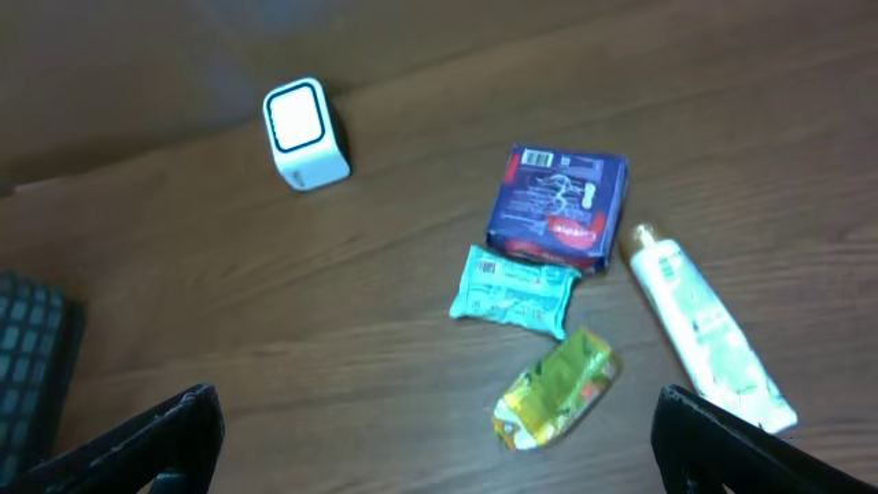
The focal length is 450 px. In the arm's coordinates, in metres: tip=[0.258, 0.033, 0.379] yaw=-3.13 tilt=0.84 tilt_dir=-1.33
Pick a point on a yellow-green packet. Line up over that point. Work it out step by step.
Yellow-green packet: pixel (556, 391)
Spot straight below the gripper: (530, 418)
Gap right in the image ≈ 0.025 m
Gap up in the image ≈ 0.024 m
Image right, in the arm's axes = (cos(yaw), sin(yaw)) = (cos(-3.13), sin(-3.13)) = (-1.000, -0.012)
Image up, in the arm's axes = (-sin(yaw), cos(yaw)) = (0.012, -1.000)
Move = gap right × image right + gap up × image up = 0.025 × (-1.000, -0.012) + 0.024 × (0.012, -1.000) = (-0.025, -0.024) m
Goal = tip + move = (0.258, 0.033) + (-0.025, -0.024) = (0.233, 0.009) m
Distance to move = √((-0.025)² + (-0.024)²) = 0.035 m
Lined up to begin with (within 0.02 m)? 0.035 ≥ 0.02, so no
